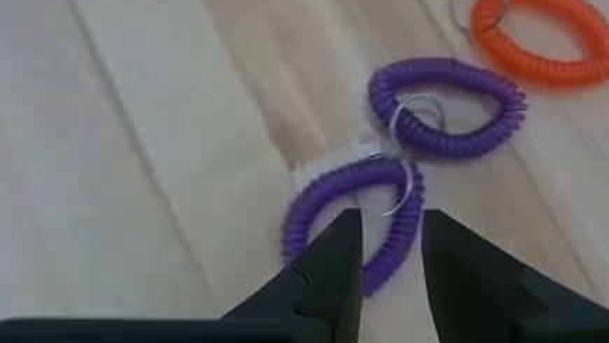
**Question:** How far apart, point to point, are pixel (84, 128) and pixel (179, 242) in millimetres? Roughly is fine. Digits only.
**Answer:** 55

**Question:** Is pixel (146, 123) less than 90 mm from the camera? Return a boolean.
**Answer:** False

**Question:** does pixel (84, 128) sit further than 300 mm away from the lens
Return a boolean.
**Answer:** False

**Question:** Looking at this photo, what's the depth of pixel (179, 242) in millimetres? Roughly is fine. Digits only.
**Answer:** 166

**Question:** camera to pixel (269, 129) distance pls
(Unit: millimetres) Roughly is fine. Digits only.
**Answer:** 169

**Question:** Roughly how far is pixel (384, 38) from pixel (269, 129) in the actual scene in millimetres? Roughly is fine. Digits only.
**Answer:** 56

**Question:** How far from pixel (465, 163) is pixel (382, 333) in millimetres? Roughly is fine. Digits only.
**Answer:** 67

